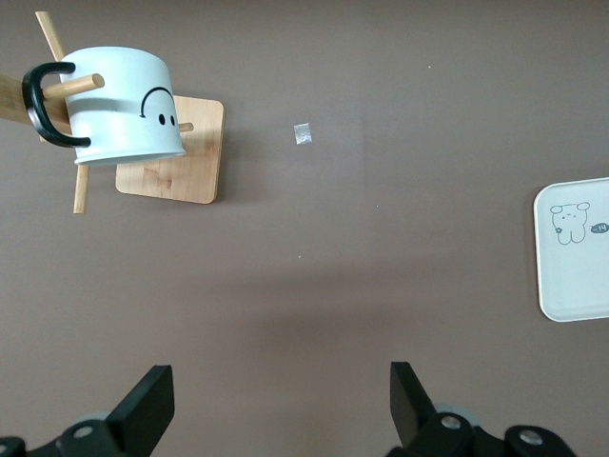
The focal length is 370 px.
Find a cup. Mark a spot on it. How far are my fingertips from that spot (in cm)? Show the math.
Where the fingertips would meet: at (284, 372), depth ≈ 16.4 cm
Cup: at (124, 121), depth ≈ 30.0 cm
Ahead = object depth - fingertip depth = 30.0 - 16.4 = 13.6 cm
Right of the fingertips ≈ -14.0 cm
Down from the fingertips ≈ -15.3 cm
Straight-line distance = √(ahead² + right² + down²) = √(13.6² + (-14.0)² + (-15.3)²) = 24.8 cm
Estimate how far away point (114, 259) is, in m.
0.605
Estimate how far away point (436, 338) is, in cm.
59.6
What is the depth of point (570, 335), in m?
0.586
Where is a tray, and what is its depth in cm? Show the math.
Location: (572, 209)
Opposite edges: (571, 182), (571, 320)
Span in pixels = 320 - 182 = 138 px
Physical span ≈ 21.7 cm
Depth = focal length · physical span / span in pixels = 370 · 21.7 / 138 = 58.2 cm
